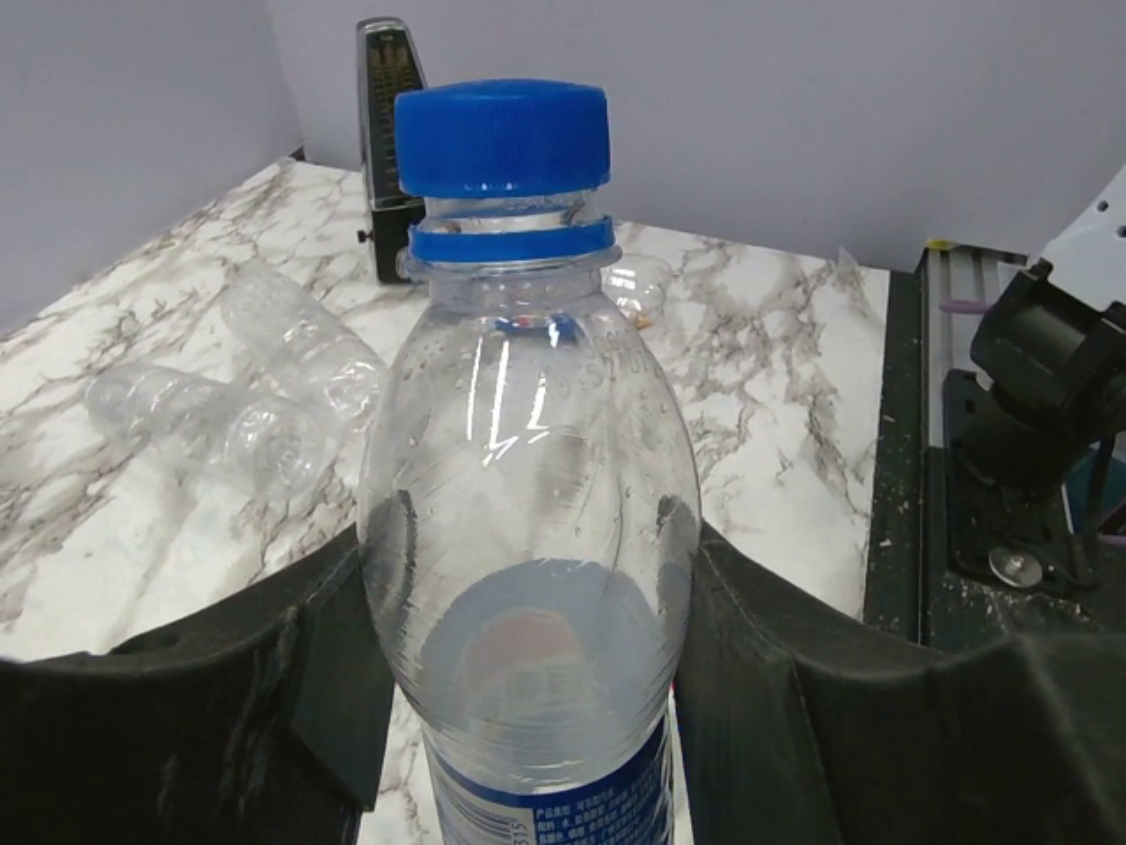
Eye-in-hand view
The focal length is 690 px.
Query: the move from the blue label @ (567, 810) to the blue cap @ (502, 138) in camera left/right, up/down, forward/back?
Result: left: 0.8 cm, up: 9.6 cm and back: 2.4 cm
Query: I'm curious, is the blue cap @ (502, 138) wider than 3 cm? Yes or no?
Result: no
